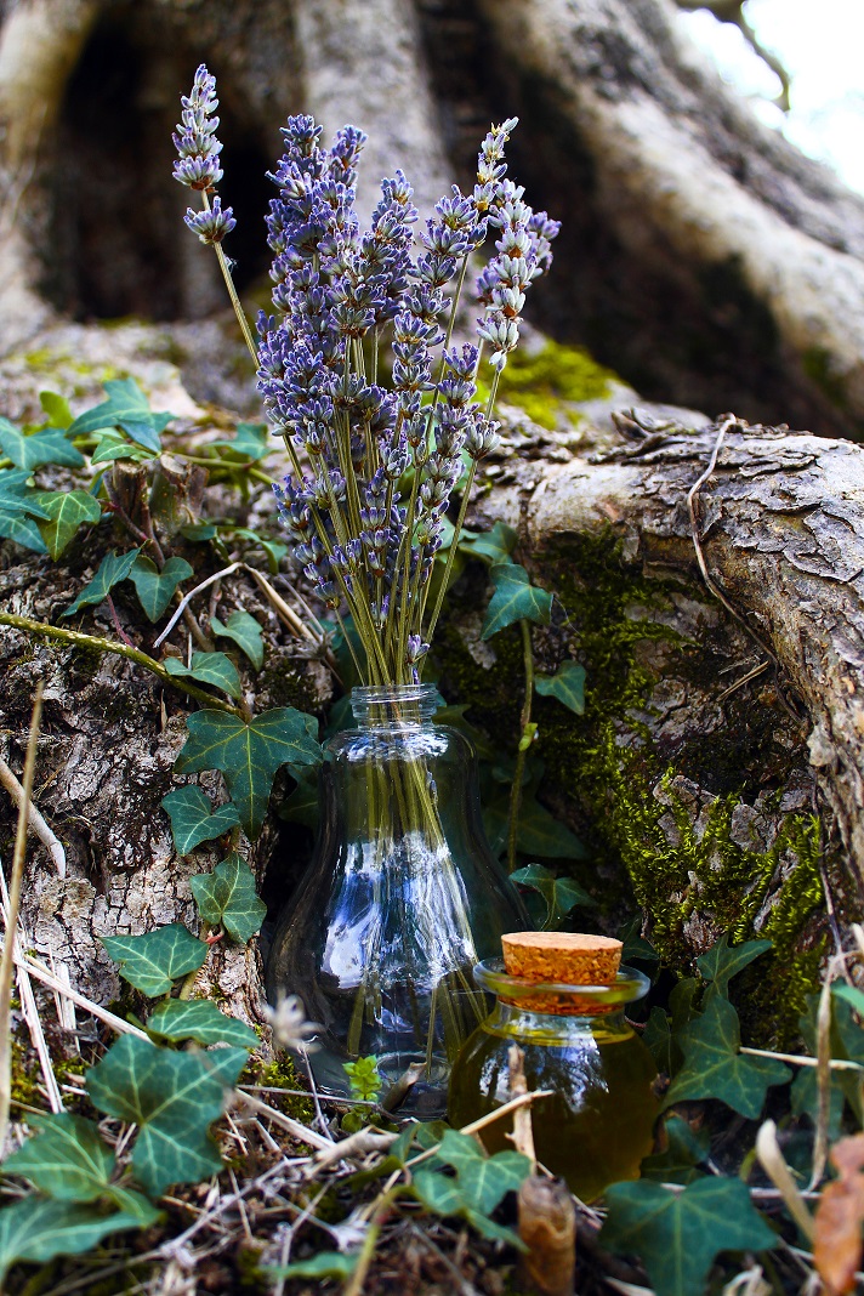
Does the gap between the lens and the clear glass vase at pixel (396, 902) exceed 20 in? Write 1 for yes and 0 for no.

0

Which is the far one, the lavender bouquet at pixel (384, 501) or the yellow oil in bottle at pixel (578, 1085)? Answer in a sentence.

Looking at the lavender bouquet at pixel (384, 501) and the yellow oil in bottle at pixel (578, 1085), the one further back is the lavender bouquet.

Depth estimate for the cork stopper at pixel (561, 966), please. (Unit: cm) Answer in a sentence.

Seen from the camera, the cork stopper at pixel (561, 966) lies at a depth of 27.9 cm.

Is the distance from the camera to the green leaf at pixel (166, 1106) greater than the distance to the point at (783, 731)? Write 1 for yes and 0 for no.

0

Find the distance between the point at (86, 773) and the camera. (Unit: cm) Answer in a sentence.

Along the camera's viewing axis, the point at (86, 773) is 34.6 cm out.

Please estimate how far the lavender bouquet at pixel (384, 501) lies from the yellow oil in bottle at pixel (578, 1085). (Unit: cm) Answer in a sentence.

The 3D distance between the lavender bouquet at pixel (384, 501) and the yellow oil in bottle at pixel (578, 1085) comes to 16.9 cm.

